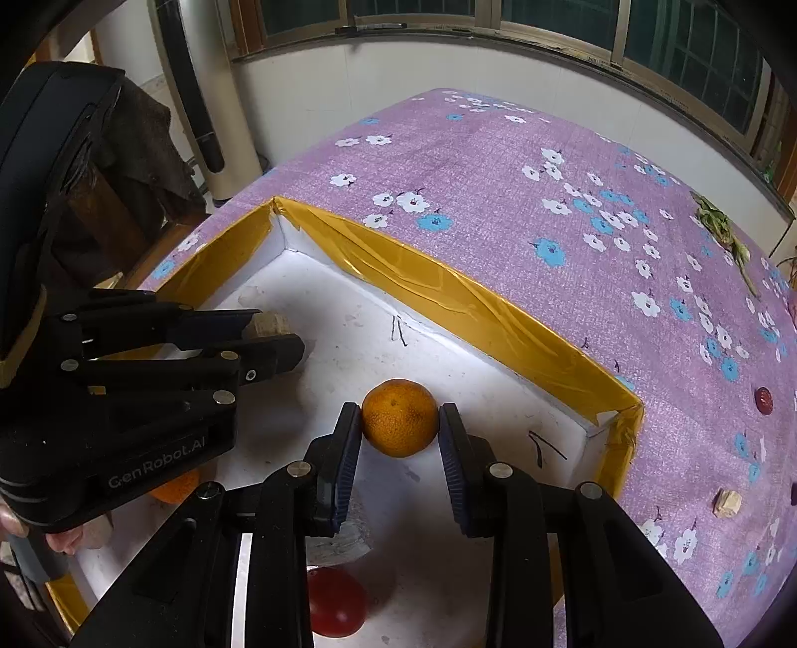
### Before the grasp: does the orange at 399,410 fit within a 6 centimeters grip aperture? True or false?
True

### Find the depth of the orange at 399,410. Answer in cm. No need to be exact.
11

